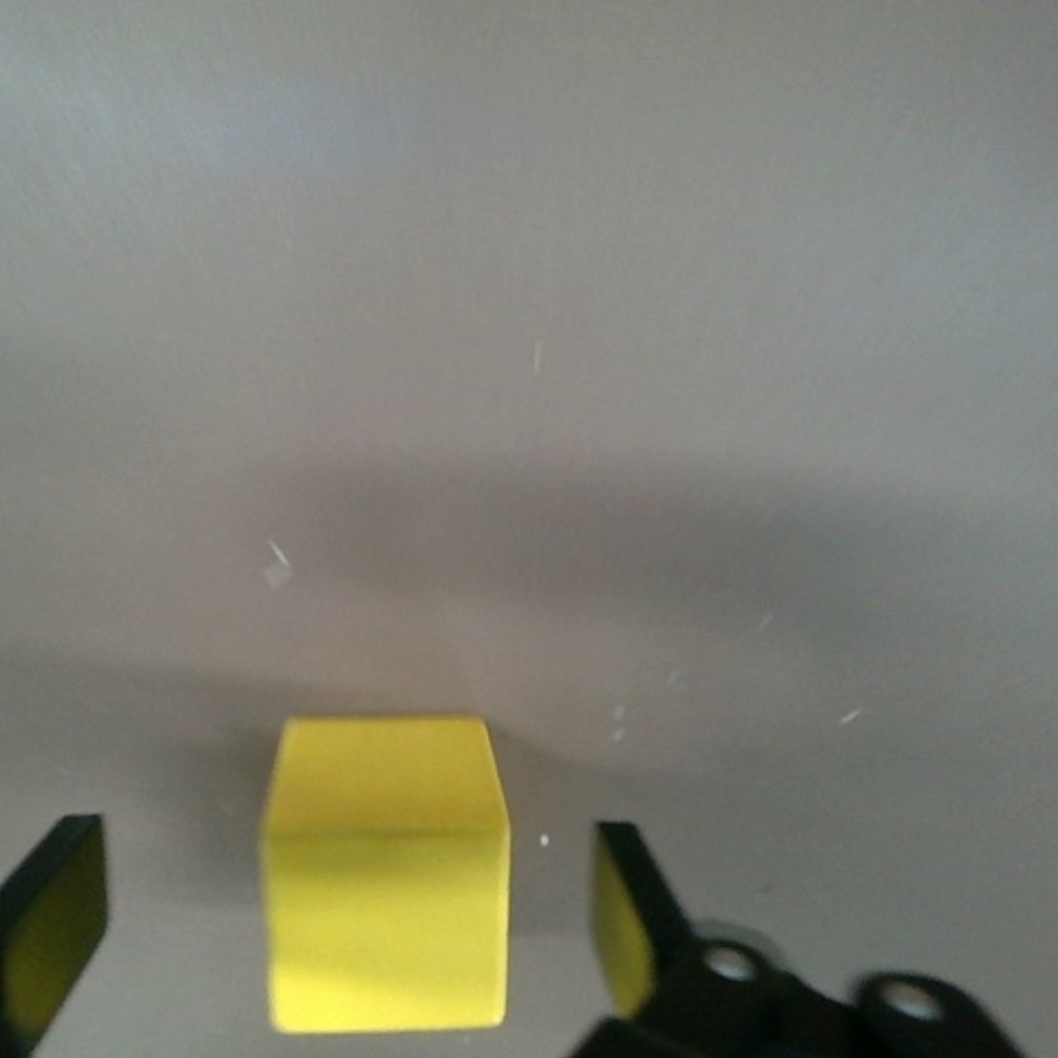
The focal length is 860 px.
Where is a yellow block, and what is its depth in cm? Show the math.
Pixel: (387, 838)
Endpoints: (263, 874), (509, 874)
Size in pixels = 509 − 263 = 246 px
Real size ≈ 4.8 cm
Distance = focal length × real size ÷ size in pixels = 860 × 4.8 ÷ 246 = 16.8 cm
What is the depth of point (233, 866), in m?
0.23
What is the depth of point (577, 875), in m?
0.23
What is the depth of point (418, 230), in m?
0.19
